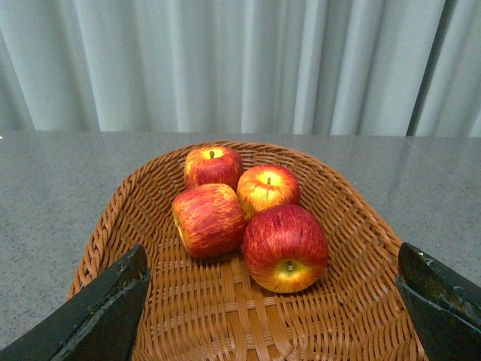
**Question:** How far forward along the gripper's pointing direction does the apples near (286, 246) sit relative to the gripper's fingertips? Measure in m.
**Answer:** About 0.092m

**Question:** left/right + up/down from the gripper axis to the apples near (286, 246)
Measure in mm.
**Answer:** Right 26mm and down 81mm

